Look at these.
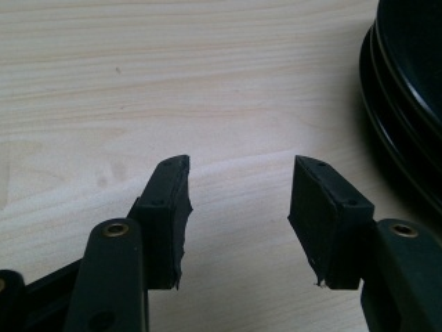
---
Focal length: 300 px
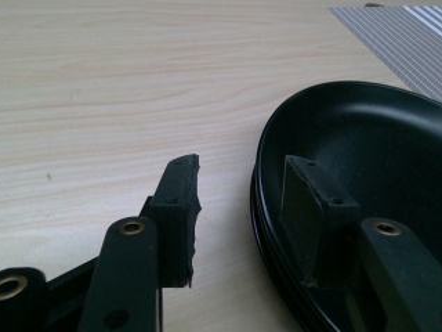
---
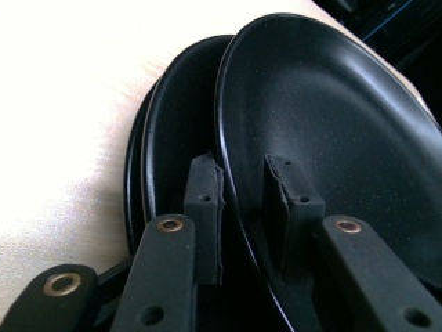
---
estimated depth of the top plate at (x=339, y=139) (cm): 19
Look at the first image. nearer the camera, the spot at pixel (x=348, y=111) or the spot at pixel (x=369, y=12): spot at pixel (x=348, y=111)
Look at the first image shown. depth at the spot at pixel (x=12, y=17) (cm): 19
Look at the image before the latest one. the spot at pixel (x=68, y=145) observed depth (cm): 22
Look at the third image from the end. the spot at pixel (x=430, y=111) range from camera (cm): 12
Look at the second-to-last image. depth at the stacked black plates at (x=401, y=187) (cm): 22
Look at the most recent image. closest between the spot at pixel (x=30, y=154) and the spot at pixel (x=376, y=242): spot at pixel (x=376, y=242)
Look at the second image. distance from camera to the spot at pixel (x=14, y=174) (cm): 19
